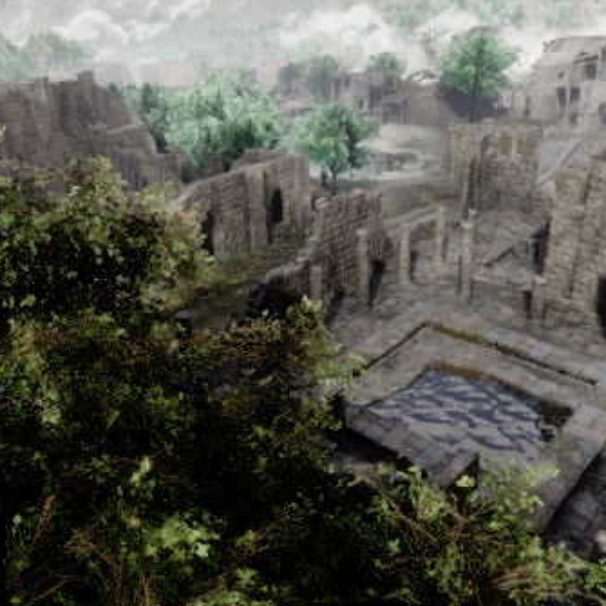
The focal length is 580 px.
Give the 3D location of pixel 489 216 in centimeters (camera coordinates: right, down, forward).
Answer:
(1228, -583, 3797)

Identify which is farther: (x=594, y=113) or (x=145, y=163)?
(x=594, y=113)

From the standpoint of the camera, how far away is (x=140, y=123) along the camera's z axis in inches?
2154

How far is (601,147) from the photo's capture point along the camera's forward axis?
26.5 metres

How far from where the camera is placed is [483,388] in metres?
22.7

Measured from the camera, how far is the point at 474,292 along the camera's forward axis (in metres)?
29.6

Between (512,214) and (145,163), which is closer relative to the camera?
(512,214)

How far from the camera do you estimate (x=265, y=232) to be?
42.3m

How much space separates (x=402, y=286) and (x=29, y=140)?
35190mm

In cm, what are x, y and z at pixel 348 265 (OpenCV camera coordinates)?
(242, -213, 3094)

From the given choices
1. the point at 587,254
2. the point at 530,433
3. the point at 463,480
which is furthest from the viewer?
the point at 587,254

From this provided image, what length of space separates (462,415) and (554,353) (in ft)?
17.4

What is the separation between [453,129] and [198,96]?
27.5 metres

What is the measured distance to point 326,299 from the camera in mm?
29652

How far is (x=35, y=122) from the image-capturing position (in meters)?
47.2

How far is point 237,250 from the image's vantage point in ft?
135

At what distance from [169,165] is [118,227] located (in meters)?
32.3

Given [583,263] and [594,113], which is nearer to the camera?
[583,263]

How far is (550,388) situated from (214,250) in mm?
24690

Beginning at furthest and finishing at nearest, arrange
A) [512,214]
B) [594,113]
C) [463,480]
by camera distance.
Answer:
[594,113]
[512,214]
[463,480]

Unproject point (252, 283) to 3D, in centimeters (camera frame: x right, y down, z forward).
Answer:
(-320, -137, 3654)

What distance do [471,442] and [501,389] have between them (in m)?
3.53

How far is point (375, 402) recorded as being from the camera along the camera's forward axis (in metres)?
22.3
